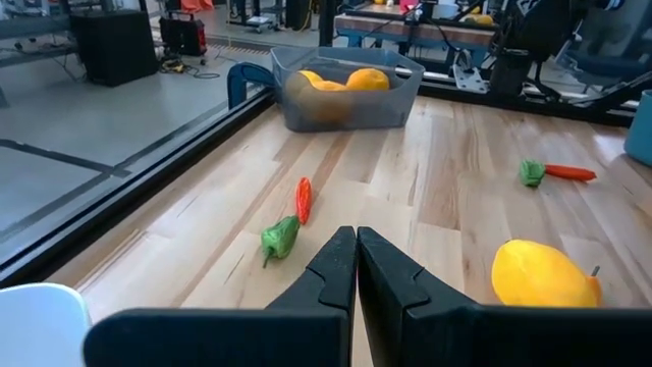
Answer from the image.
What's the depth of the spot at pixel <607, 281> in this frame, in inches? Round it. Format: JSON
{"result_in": 10}

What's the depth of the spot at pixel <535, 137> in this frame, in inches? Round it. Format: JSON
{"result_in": 19}

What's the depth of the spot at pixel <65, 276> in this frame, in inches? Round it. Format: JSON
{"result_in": 9}

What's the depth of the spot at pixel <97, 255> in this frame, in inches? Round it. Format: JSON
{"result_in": 10}

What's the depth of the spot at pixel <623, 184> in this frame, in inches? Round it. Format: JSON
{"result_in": 15}

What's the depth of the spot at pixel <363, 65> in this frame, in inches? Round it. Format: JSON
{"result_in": 22}

